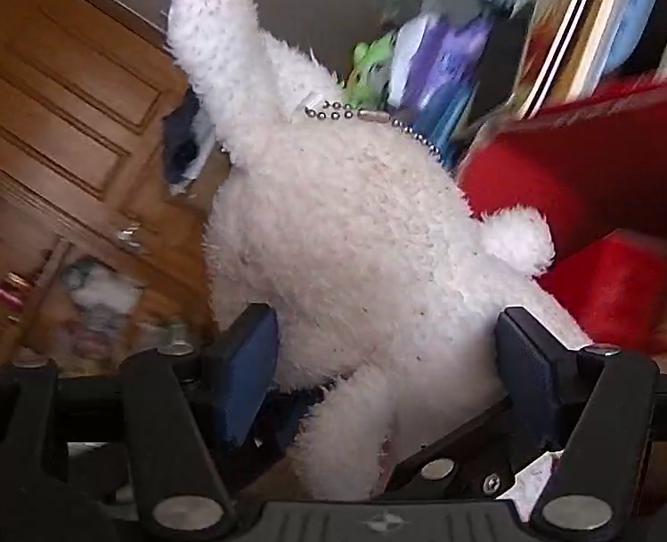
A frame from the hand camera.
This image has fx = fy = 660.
| camera range to the wooden cabinet at <30, 151> (metres) | 2.5 |
| camera range to the spot at <646, 294> (metres) | 0.3 |
| camera range to the spot at <61, 44> (metres) | 2.4 |
| camera range to the spot at <38, 52> (metres) | 2.4 |
| camera range to the spot at <414, 4> (metres) | 1.0 |
